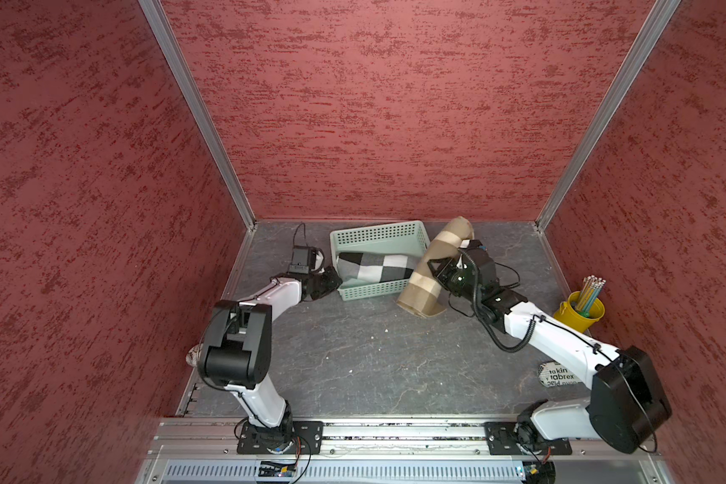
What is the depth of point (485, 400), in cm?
81.8
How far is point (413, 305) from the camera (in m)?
0.778
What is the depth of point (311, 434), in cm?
75.6
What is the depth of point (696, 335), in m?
0.657
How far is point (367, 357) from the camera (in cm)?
88.7
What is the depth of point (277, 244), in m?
1.163
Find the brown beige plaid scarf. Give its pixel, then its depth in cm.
(421, 295), 78.3 cm
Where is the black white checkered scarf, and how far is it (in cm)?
(354, 268), 101.0 cm
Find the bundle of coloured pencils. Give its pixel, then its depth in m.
(593, 284), 0.844 m
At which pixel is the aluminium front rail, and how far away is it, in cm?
(403, 455), 74.0 cm
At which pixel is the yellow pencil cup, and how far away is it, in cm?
(566, 313), 89.1 cm
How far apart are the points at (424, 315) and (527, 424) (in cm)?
32.2
